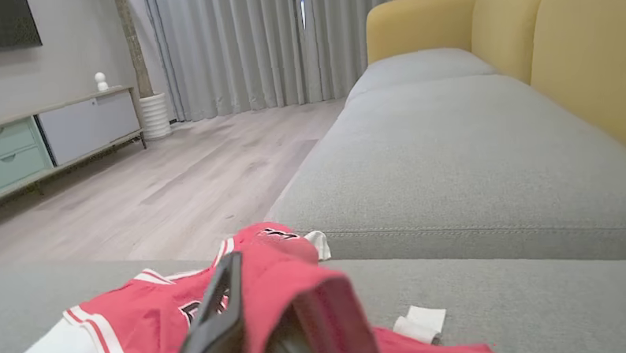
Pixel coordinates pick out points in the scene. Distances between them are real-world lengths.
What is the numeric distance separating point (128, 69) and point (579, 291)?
367.3cm

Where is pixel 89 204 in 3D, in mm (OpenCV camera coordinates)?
(-1173, 133, 1892)

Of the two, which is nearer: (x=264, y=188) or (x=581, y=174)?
(x=581, y=174)

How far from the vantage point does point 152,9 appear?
369.9cm

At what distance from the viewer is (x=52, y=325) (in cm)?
33.6

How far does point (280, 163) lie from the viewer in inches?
81.69

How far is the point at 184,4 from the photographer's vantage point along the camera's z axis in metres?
3.642

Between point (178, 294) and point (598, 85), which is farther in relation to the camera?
point (598, 85)

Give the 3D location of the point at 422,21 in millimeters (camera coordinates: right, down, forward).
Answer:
(622, -895, 2573)

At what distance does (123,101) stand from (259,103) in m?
1.369

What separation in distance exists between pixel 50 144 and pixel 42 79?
69.0cm

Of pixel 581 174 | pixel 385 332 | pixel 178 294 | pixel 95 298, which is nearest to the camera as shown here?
pixel 385 332

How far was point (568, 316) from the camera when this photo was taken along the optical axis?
0.299 meters

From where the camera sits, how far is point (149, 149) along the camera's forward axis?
9.608 ft

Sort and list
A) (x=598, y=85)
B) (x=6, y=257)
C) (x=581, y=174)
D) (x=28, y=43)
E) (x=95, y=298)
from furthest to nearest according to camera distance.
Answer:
(x=28, y=43) > (x=6, y=257) > (x=598, y=85) > (x=581, y=174) > (x=95, y=298)

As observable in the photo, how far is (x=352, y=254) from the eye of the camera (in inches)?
23.30

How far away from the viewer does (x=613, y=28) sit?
862 mm

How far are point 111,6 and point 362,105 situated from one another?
9.593 feet

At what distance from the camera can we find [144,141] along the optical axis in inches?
118.91

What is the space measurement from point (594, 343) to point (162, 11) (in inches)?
162.25

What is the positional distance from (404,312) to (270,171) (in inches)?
66.24

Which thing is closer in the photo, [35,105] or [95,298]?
[95,298]

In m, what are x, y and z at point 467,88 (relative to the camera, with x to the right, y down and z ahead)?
(0.427, -0.239, 1.231)
